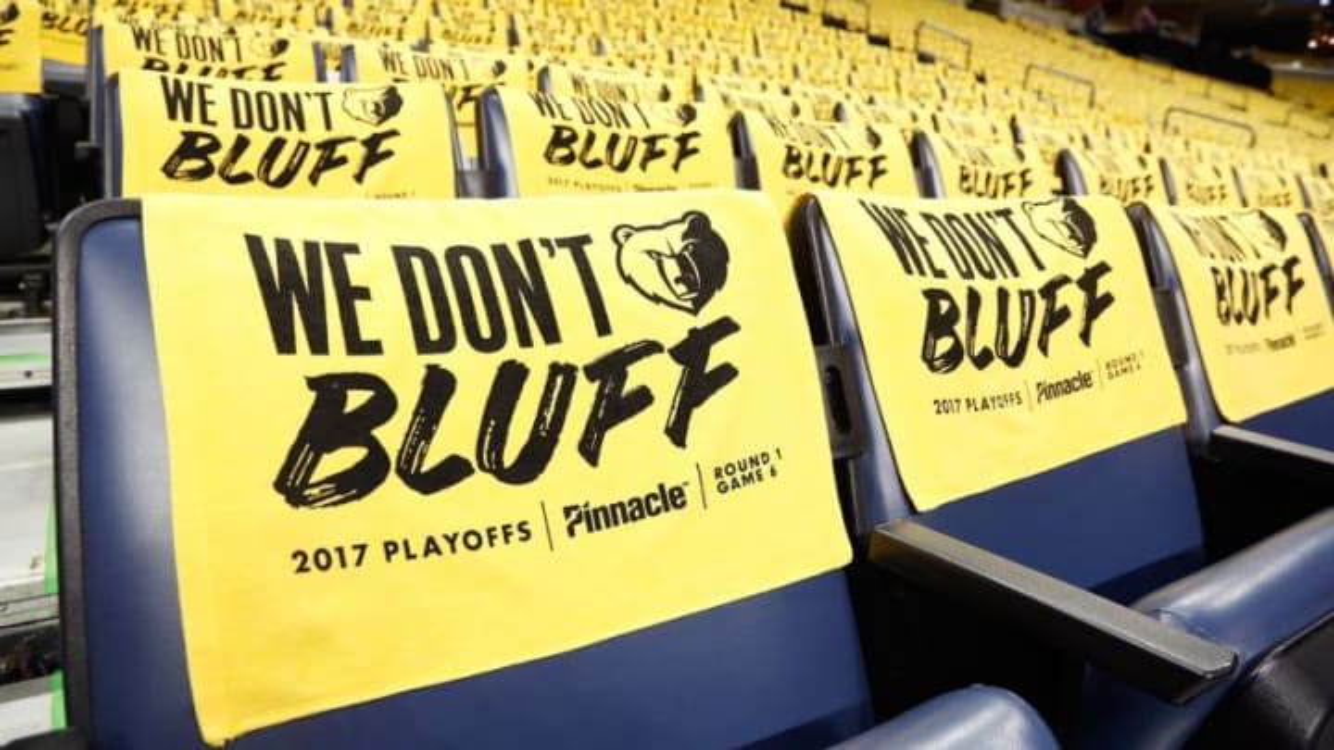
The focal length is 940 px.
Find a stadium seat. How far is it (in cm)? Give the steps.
Pixel: (278, 137)
Edge pixels: (112, 134), (456, 145)
Apparent size = sqrt((456 - 112)^2 + (145 - 134)^2) = 344 px
True size: about 42.3 cm
Distance from the camera = focal length * true size / apparent size = 940 * 42.3 / 344 = 115.6 cm
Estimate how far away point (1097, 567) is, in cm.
79.1
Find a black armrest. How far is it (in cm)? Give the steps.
Pixel: (1057, 610)
Edge pixels: (875, 536), (1223, 676)
Apparent size = sqrt((1223 - 875)^2 + (676 - 536)^2) = 375 px
True size: about 22.9 cm
Distance from the camera = focal length * true size / apparent size = 940 * 22.9 / 375 = 57.4 cm
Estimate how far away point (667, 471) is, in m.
0.605
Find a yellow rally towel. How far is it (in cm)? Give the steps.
Pixel: (473, 430)
Edge pixels: (173, 475), (818, 386)
Apparent size = sqrt((818 - 173)^2 + (475 - 386)^2) = 651 px
True size: about 38.4 cm
Distance from the camera = focal length * true size / apparent size = 940 * 38.4 / 651 = 55.4 cm
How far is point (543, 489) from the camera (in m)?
0.562
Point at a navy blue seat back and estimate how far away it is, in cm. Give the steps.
Pixel: (1031, 513)
Edge pixels: (816, 336), (1182, 573)
Apparent size = sqrt((1182 - 816)^2 + (573 - 336)^2) = 436 px
True size: about 37.0 cm
Distance from the camera = focal length * true size / apparent size = 940 * 37.0 / 436 = 79.8 cm
